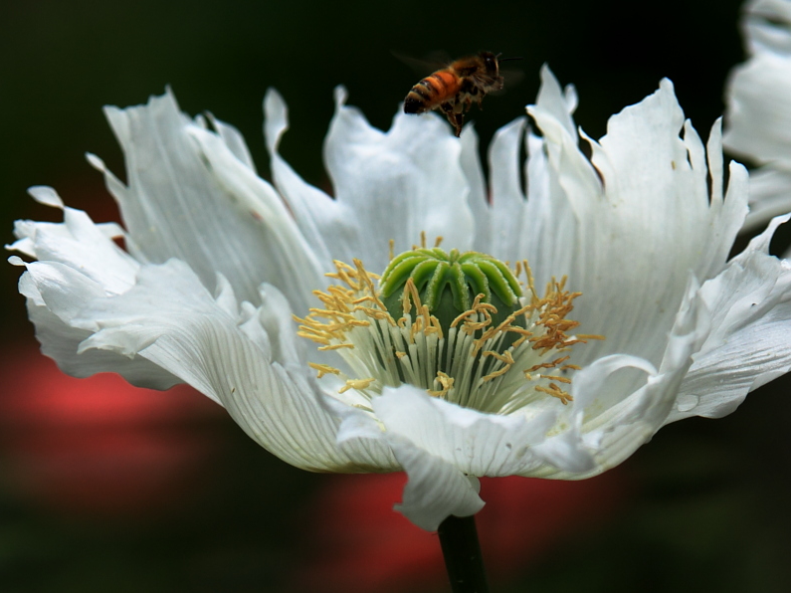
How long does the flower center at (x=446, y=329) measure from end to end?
~3.6 cm
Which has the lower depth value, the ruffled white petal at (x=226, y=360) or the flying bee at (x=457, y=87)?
the ruffled white petal
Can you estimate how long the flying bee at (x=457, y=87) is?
~1.6 cm
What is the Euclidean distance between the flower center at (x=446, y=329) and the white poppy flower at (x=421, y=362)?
~0.5 cm
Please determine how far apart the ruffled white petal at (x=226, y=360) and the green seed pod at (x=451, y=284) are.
~3.7 cm
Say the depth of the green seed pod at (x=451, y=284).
~20.0 cm
